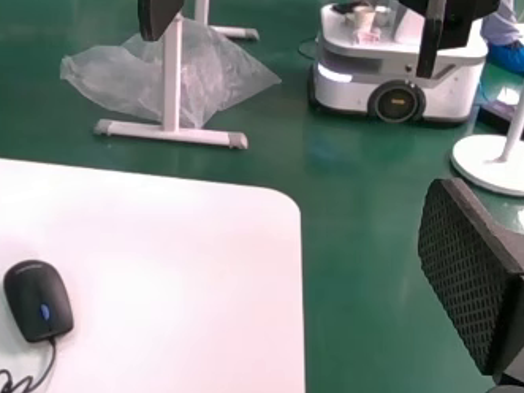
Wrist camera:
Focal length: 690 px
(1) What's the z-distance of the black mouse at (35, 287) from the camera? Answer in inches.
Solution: ~26.0 inches
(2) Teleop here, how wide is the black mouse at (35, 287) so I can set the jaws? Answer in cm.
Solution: ~5.5 centimeters
